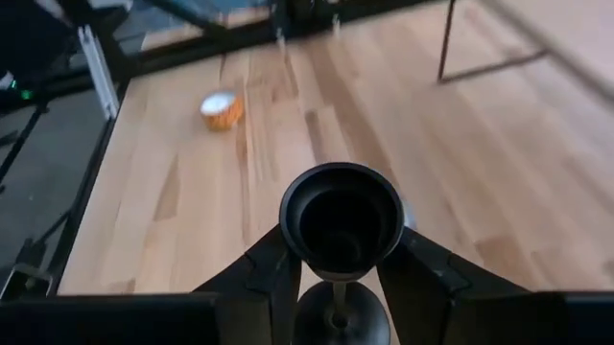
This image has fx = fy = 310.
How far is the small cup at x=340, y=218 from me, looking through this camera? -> 10.1 centimeters.
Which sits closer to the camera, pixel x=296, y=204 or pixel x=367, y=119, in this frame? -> Pixel x=296, y=204.
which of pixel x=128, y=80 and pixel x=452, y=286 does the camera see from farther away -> Pixel x=128, y=80.
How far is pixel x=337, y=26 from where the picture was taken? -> 58.9 centimeters.
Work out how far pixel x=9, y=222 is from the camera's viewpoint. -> 41.9 centimeters.
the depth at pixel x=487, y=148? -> 37.5 centimeters.
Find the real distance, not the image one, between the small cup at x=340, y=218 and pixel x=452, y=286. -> 4.6 centimeters.
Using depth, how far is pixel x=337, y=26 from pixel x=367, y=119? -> 25.5 centimeters.
